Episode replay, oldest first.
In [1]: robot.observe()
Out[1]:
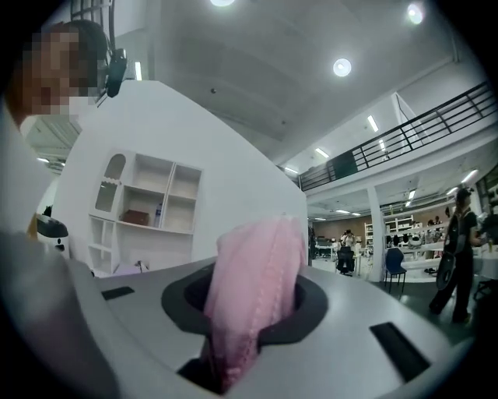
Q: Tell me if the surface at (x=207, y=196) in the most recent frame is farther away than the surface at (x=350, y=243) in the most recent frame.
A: No
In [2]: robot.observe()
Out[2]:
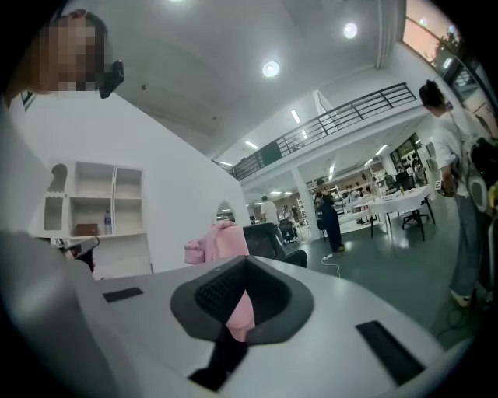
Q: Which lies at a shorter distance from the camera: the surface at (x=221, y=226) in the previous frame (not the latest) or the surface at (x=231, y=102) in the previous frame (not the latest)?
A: The surface at (x=221, y=226) in the previous frame (not the latest)
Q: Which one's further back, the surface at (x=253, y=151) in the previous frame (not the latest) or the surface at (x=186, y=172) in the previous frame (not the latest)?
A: The surface at (x=253, y=151) in the previous frame (not the latest)
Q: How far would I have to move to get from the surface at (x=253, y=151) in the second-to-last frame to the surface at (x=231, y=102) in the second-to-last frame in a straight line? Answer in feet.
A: 12.5 ft
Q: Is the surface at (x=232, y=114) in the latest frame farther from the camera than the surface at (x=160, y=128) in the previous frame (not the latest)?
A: Yes
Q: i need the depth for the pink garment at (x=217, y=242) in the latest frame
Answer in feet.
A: 0.9 ft
